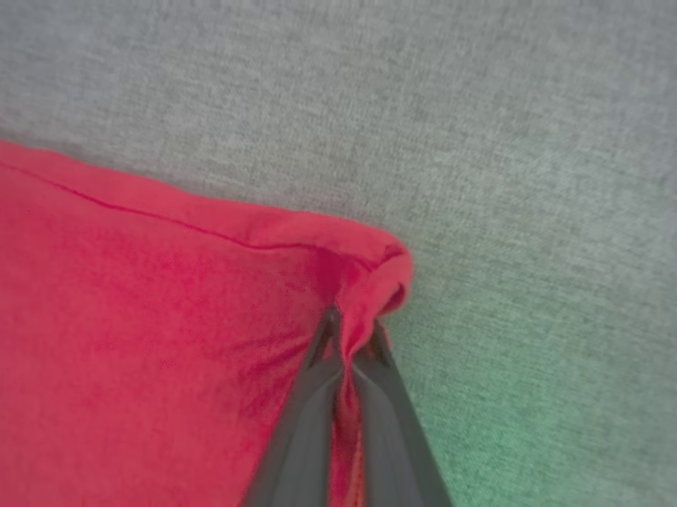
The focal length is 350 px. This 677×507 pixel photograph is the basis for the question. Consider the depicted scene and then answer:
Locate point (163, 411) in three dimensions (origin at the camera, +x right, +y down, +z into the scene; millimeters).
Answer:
(-49, 44, 96)

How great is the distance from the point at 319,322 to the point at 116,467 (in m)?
0.07

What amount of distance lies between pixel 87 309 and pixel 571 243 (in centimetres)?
13.6

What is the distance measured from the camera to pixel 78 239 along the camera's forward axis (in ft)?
0.32

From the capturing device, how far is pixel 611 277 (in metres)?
0.10

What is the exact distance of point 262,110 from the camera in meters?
0.10

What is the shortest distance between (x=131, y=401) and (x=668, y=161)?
0.542 feet

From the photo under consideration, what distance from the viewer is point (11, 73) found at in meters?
0.10

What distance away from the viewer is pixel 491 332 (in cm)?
9.6

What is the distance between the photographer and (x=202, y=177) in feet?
0.33

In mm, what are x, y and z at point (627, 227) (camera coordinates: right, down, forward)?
(80, -7, 94)

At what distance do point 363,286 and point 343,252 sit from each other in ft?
0.03

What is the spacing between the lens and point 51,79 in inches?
4.04

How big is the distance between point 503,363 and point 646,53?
0.10 m

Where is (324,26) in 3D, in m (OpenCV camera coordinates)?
(-0.004, -0.065, 0.098)

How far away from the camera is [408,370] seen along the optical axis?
9.8 centimetres

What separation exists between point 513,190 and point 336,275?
0.177 ft

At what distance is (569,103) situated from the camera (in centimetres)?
9.5
